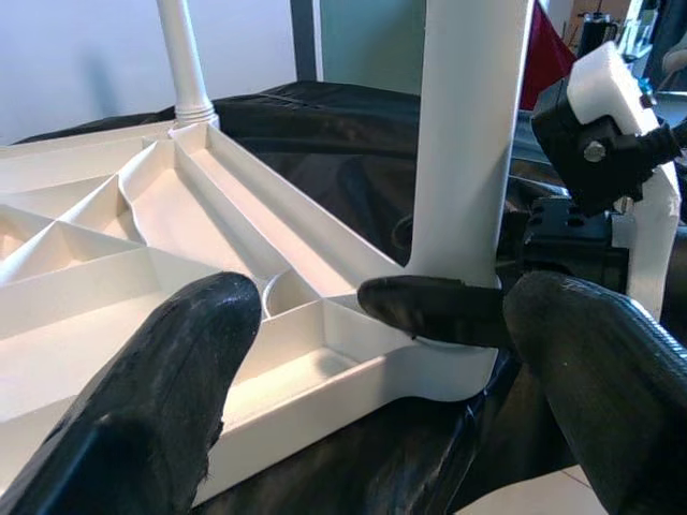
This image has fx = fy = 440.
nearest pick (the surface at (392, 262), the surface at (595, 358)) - the surface at (595, 358)
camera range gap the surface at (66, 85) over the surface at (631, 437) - 0.53 m
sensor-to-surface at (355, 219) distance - 0.33 m
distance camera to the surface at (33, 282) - 0.24 m
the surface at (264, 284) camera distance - 0.24 m
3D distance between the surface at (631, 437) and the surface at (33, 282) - 0.28 m
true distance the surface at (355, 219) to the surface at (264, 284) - 0.11 m
